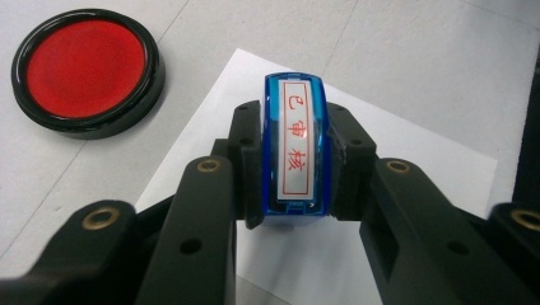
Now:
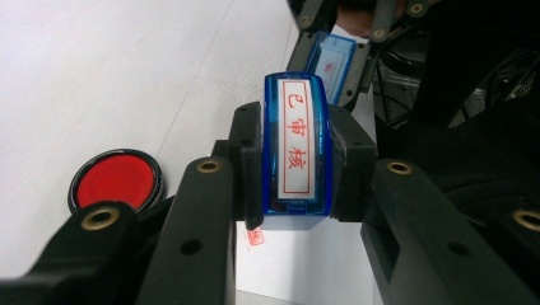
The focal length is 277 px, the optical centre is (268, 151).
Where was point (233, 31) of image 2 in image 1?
out of view
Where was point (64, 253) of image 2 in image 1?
on the gripper
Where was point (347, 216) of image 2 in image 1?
on the gripper
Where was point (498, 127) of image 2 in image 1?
out of view
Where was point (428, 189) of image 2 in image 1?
on the gripper
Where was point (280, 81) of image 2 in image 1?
moved
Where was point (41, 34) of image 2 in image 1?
out of view
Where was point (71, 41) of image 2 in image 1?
out of view
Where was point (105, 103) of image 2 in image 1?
out of view
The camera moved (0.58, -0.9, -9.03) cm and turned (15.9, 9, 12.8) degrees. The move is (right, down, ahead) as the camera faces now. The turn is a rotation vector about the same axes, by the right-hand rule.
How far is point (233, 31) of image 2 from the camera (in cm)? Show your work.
Match in image 1: out of view, so can't triangulate
Estimated depth ≈ 35.8 cm
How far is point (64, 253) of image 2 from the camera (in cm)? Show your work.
Match in image 1: it moves with the camera, so can't triangulate
Estimated depth ≈ 5.2 cm
